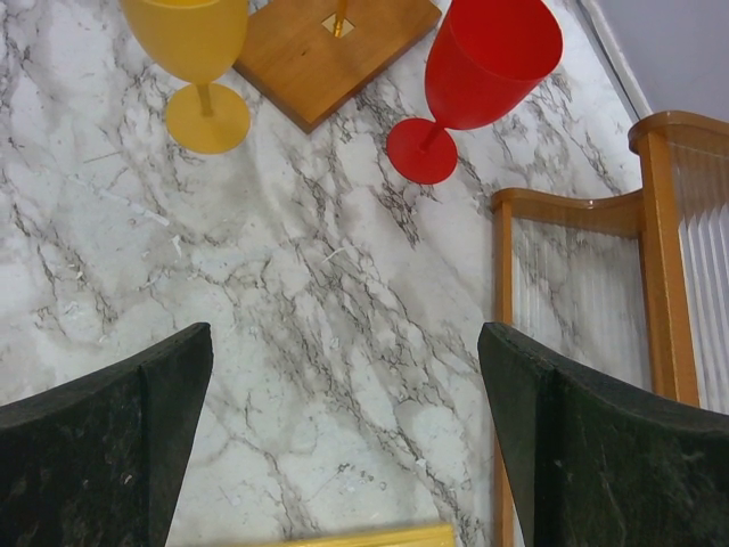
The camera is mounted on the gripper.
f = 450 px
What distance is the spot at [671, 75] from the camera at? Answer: about 51.9 centimeters
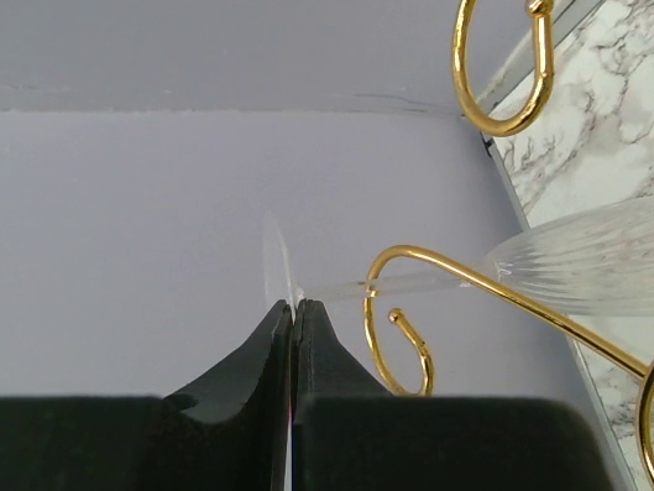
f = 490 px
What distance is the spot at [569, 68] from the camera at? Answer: about 48.1 centimeters
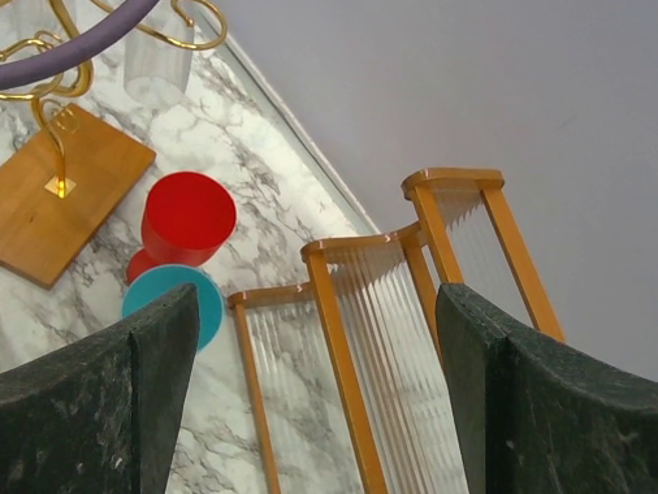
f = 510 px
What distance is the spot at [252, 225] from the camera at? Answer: about 69.4 centimeters
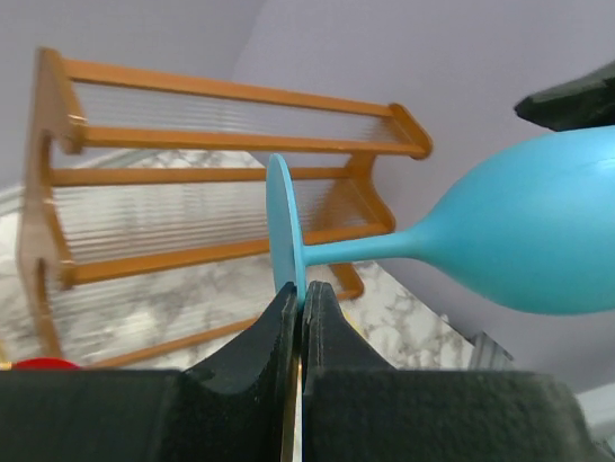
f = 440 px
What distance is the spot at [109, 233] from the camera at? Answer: about 63.5 centimeters
